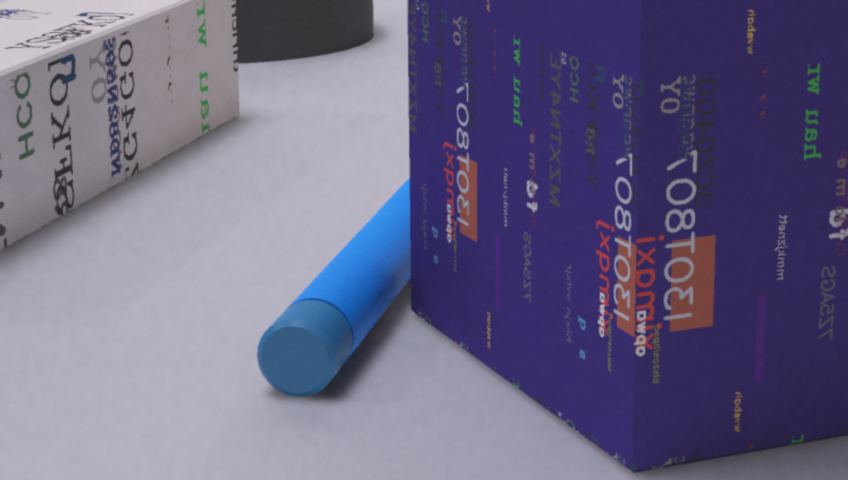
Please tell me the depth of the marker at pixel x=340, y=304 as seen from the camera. approx. 14.0 inches
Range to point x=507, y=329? approx. 13.7 inches
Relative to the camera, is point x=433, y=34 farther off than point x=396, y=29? no
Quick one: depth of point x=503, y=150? approx. 13.4 inches
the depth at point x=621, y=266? approx. 12.0 inches
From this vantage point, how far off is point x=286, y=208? approx. 18.5 inches
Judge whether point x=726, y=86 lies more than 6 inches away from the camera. yes
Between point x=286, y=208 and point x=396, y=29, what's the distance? approx. 9.8 inches
